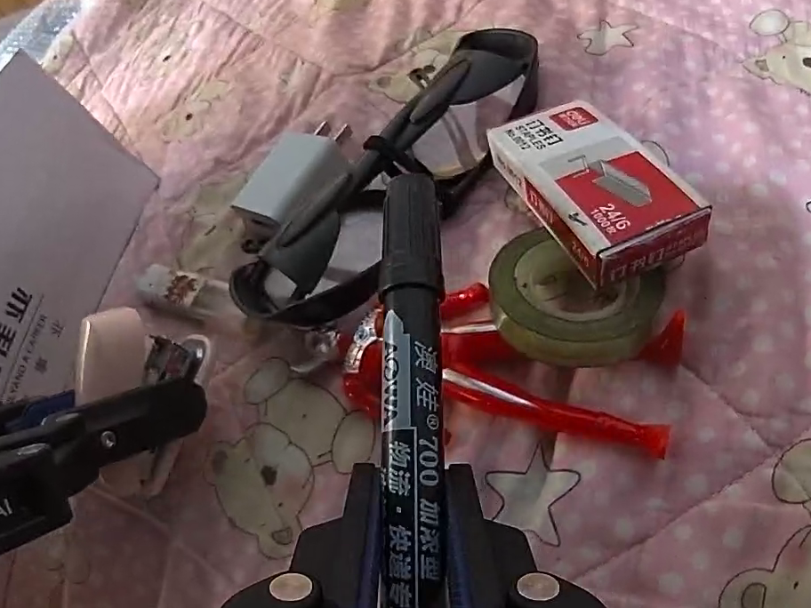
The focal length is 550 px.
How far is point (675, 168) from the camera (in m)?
0.156
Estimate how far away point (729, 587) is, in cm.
10.2
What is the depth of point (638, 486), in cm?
12.3
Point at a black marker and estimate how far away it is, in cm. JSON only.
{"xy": [413, 489], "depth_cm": 10.8}
